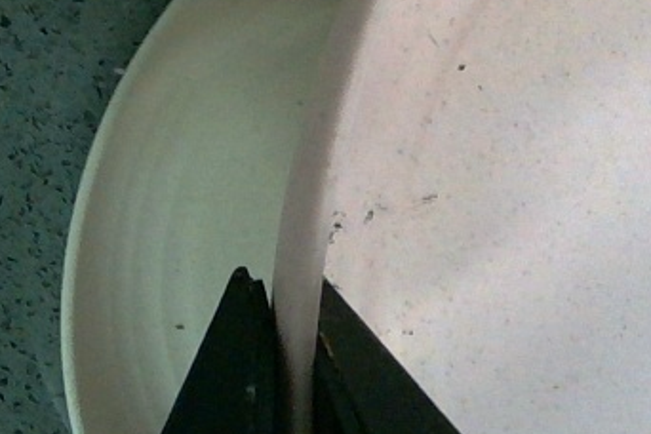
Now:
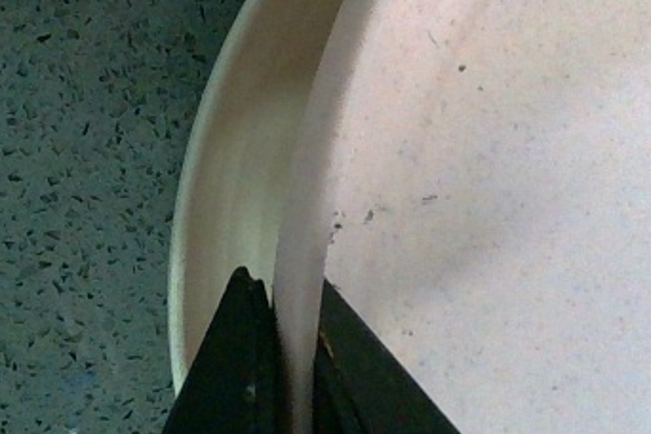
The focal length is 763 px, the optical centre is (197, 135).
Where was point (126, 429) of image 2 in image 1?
out of view
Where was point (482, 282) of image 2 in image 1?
moved
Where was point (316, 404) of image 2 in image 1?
on the gripper
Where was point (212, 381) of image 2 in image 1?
on the gripper
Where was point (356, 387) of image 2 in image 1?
on the gripper
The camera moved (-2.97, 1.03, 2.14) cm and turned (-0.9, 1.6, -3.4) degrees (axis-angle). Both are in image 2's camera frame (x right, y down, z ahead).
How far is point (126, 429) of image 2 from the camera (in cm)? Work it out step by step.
Match in image 1: out of view, so can't triangulate
Depth ≈ 15.9 cm
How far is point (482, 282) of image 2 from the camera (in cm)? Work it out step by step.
Match in image 1: it moved, so can't triangulate
Depth ≈ 12.4 cm
